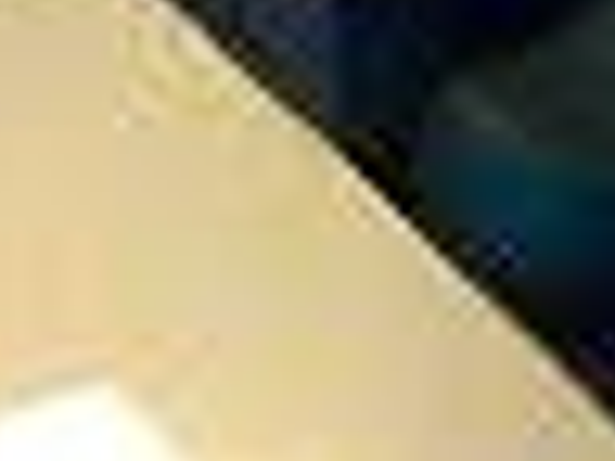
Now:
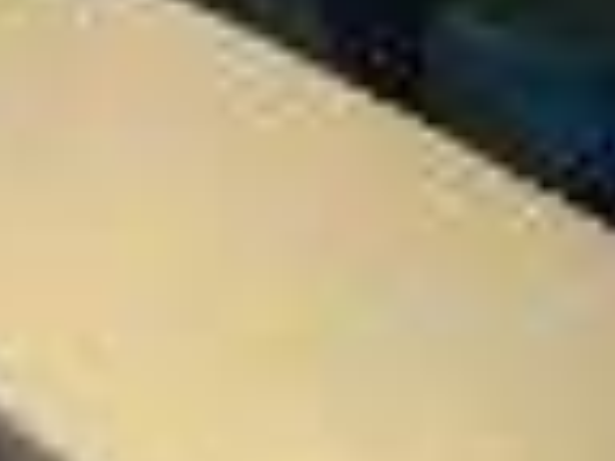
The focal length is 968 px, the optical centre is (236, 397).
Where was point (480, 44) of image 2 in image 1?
[479, 128]
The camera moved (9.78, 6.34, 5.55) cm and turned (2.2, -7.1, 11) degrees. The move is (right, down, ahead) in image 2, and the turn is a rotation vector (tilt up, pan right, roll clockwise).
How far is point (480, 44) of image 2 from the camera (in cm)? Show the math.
Same point in image 1: (479, 128)
Lens distortion: too large to triangulate
Estimated depth ≈ 109.0 cm
